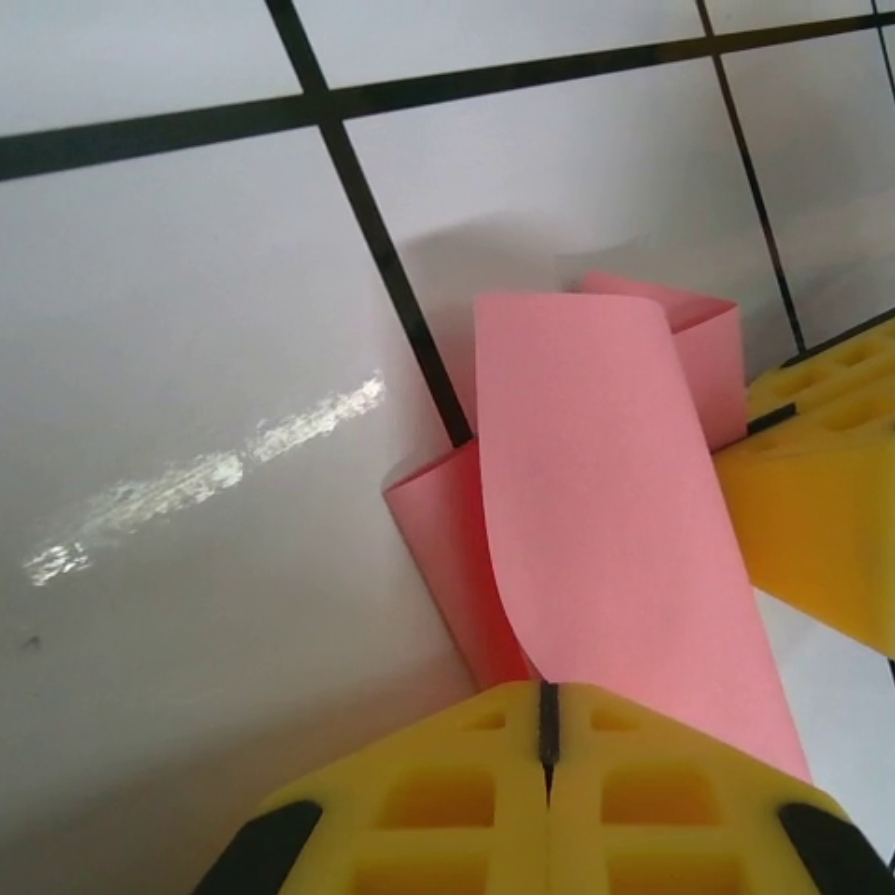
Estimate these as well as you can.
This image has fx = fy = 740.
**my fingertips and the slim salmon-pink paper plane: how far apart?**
My estimate: 2.2 cm.

